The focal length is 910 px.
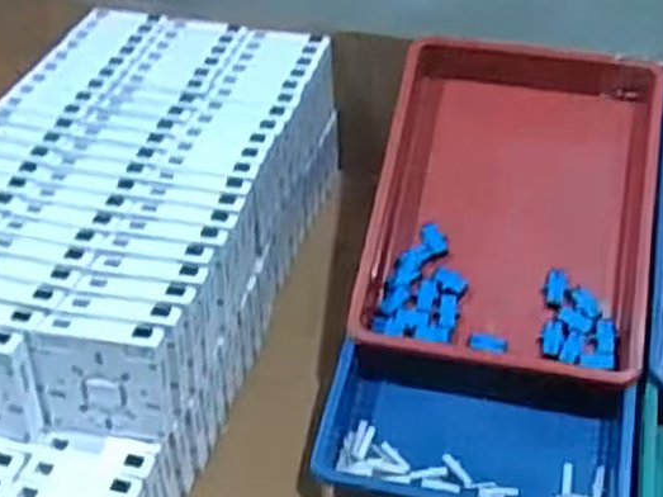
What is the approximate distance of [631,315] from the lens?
2.422ft

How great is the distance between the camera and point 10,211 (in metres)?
0.72

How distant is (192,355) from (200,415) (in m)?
0.07

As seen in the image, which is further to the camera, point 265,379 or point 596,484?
point 265,379

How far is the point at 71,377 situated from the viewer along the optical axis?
645 mm

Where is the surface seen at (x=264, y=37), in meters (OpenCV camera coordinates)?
(-0.067, -0.212, 0.912)

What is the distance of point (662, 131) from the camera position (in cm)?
79.0

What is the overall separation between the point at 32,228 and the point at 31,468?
0.18 metres

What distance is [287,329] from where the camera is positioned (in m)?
0.86

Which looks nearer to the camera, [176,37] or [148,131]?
[148,131]

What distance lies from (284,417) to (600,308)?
288mm

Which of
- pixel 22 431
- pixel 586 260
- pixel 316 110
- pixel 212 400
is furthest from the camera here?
pixel 316 110

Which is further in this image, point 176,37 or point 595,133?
point 176,37

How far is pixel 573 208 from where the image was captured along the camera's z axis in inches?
32.42

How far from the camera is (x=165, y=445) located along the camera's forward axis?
2.172 feet

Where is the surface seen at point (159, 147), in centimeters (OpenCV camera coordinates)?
(-14.7, -8.6, 78.0)

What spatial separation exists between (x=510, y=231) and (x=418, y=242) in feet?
0.30

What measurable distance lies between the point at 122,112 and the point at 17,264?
20.2cm

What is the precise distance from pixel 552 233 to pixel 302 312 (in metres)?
0.25

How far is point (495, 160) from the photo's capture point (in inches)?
33.07

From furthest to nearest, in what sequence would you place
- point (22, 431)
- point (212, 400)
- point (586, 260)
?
1. point (586, 260)
2. point (212, 400)
3. point (22, 431)

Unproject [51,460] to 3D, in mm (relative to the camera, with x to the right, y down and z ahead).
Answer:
(-198, 150, 648)

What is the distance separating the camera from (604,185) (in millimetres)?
817
